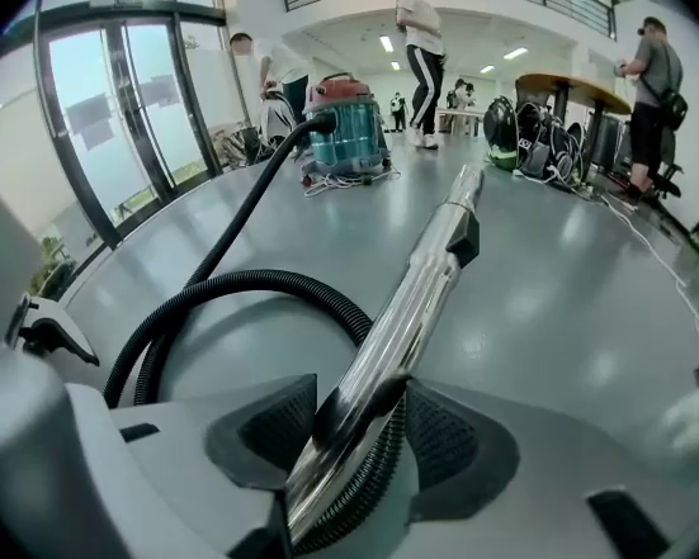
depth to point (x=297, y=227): 54.7 centimeters
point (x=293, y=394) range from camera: 7.5 centimeters
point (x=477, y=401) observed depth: 5.6 centimeters
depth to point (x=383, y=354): 9.4 centimeters
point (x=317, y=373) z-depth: 23.6 centimeters
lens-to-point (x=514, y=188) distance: 62.9 centimeters
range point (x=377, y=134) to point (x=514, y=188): 66.1 centimeters
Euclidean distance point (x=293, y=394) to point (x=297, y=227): 53.0 centimeters
